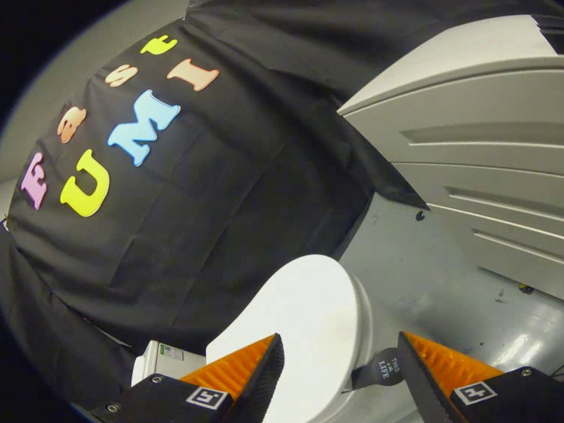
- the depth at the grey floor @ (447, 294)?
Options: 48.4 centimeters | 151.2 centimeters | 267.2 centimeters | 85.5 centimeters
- 48.4 centimeters
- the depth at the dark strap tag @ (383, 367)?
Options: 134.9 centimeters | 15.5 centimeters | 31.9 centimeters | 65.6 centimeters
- 15.5 centimeters
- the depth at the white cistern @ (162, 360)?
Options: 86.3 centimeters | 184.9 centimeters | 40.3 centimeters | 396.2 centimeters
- 40.3 centimeters
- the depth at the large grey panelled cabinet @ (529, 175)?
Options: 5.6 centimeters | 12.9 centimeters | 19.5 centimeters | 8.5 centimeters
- 12.9 centimeters
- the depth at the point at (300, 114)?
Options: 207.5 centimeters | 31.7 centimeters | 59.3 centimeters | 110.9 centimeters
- 110.9 centimeters
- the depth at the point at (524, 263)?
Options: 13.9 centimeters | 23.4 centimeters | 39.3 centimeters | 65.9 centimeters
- 23.4 centimeters
